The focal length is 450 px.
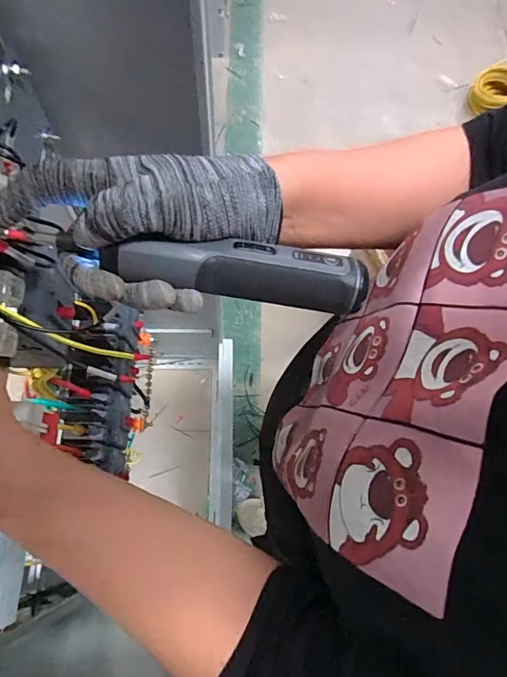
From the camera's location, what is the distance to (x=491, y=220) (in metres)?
0.222

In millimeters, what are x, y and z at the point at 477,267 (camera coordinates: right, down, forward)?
(111, -35, 221)

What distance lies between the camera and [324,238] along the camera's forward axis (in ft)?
0.996

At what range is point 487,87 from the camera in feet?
5.715

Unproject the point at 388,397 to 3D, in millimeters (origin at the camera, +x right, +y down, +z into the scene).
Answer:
(68, 30, 226)

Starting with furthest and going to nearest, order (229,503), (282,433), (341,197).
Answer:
(229,503), (282,433), (341,197)

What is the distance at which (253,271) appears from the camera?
0.259 metres

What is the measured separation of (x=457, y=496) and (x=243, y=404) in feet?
3.924

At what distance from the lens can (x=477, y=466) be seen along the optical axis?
176 millimetres

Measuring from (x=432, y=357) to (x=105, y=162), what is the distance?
0.664 ft

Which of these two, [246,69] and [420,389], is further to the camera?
[246,69]

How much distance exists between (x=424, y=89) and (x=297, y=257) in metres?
2.013

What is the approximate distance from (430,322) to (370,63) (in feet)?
6.479

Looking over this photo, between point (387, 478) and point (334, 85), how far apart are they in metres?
1.948

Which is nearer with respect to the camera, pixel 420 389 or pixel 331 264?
pixel 420 389

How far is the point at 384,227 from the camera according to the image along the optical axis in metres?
0.311

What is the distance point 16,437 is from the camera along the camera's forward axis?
24.5 cm

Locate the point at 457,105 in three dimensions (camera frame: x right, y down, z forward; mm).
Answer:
(860, -984, 1887)

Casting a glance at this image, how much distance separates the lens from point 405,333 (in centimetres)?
24.3

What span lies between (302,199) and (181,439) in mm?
1135

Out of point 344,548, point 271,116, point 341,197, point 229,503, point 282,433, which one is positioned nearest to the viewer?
point 344,548

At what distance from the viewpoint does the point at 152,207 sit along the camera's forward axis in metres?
0.228

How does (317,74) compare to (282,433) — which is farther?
(317,74)
